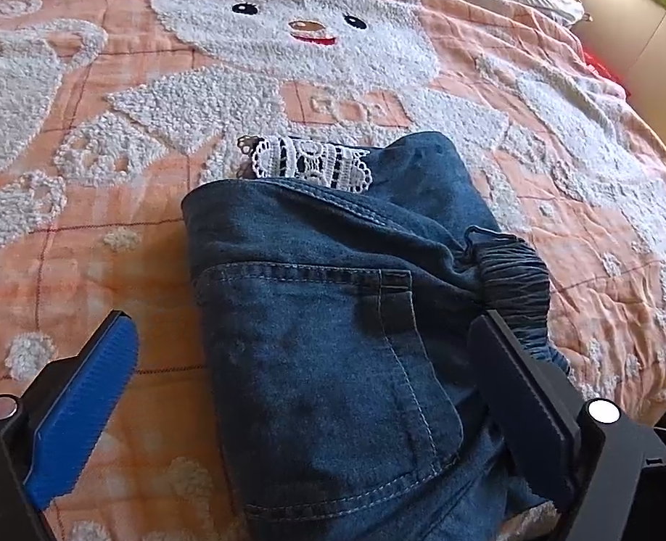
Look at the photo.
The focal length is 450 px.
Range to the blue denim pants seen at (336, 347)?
~172 mm.
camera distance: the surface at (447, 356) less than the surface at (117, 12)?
Yep.
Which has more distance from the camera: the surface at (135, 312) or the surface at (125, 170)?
The surface at (125, 170).
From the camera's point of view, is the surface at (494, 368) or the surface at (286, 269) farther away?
The surface at (286, 269).
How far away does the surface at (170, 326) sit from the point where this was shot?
~188 mm.
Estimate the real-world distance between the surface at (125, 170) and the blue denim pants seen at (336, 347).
~154 mm.
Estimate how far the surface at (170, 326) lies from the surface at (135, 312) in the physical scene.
~17 mm.
